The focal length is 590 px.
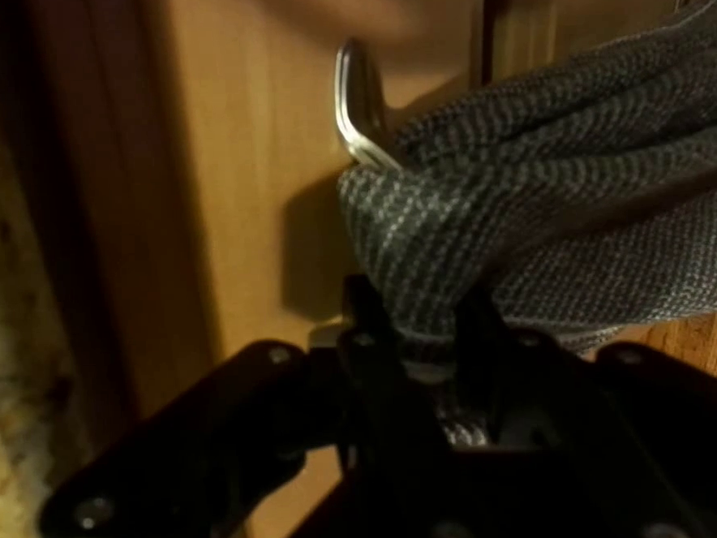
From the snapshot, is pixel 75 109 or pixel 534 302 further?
pixel 534 302

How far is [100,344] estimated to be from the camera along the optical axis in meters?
0.130

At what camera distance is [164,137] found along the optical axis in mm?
126

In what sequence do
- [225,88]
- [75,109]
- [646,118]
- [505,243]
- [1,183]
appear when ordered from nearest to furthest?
[1,183] < [75,109] < [225,88] < [505,243] < [646,118]

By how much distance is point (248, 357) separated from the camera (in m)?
0.117

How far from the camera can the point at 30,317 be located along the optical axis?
0.090 meters

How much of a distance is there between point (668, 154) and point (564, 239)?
3.6 centimetres

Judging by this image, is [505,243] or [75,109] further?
[505,243]

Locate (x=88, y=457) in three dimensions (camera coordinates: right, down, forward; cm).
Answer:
(-5.0, 3.5, 10.6)

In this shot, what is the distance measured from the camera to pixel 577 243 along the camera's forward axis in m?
0.170

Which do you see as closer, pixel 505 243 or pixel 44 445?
pixel 44 445

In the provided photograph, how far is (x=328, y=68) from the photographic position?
0.154m

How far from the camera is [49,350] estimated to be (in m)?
0.095

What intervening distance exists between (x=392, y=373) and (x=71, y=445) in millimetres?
58

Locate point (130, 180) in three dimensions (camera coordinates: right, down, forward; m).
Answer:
(-0.049, -0.019, 0.123)

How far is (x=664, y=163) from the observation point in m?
0.168

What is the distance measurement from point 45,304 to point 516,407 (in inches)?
3.50

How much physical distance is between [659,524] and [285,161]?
0.361 feet

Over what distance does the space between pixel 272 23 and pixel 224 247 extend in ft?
0.178

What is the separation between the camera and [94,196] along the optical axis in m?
0.120

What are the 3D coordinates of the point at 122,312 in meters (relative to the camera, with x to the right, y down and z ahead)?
(-0.054, 0.010, 0.132)

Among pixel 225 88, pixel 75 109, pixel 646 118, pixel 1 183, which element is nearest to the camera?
pixel 1 183

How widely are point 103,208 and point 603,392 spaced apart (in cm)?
10.3
